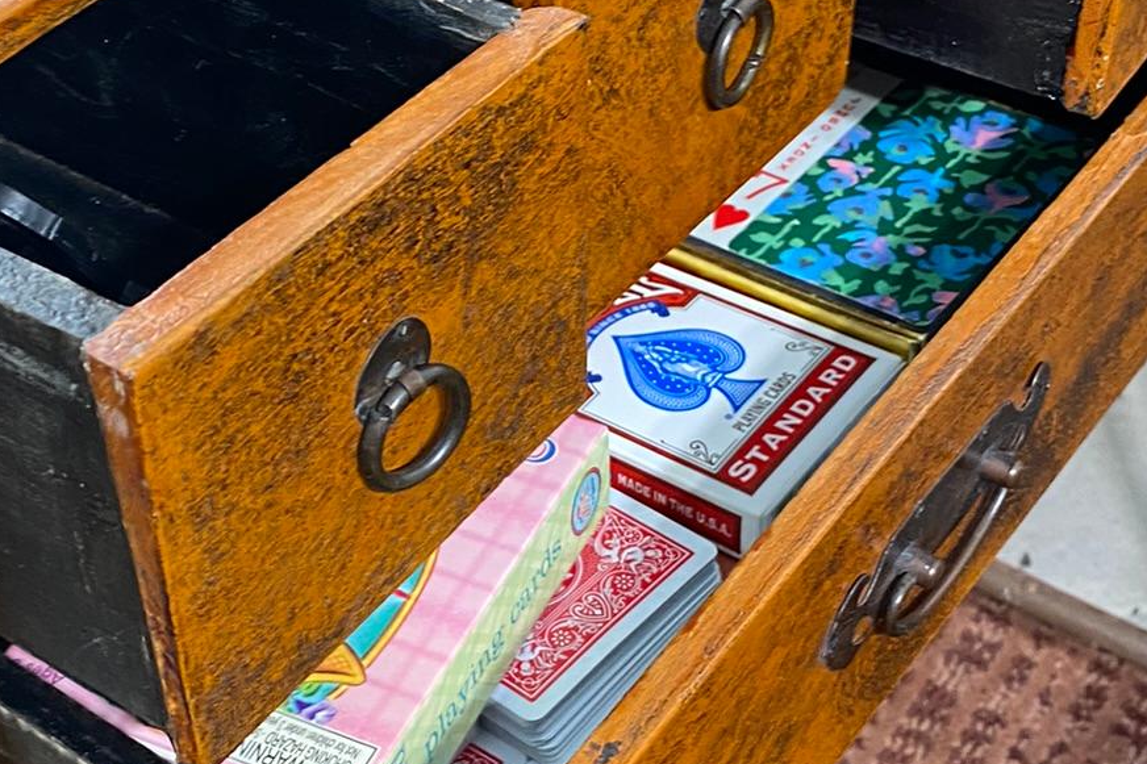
depth from camera for the open drawer at pixel (666,750)
Use inches. Answer: The open drawer at pixel (666,750) sits about 24 inches away.
Next: depth of point (875,145) minus depth of the deck of playing cards at pixel (404,671). Use inches. Answer: Roughly 8 inches.
Straight-line distance, the open drawer at pixel (666,750) to point (642,485) (inches)? Answer: They're about 6 inches apart.
Could you estimate how far the floral patterned card box at pixel (897,197) is from the camera (inches)? Answer: Close to 33 inches.
In terms of depth, which comes first from the camera: point (392,698) or point (642,485)? Answer: Point (392,698) is closer to the camera.
Point (230,551) — depth (inches)? Answer: Point (230,551) sits about 21 inches away.
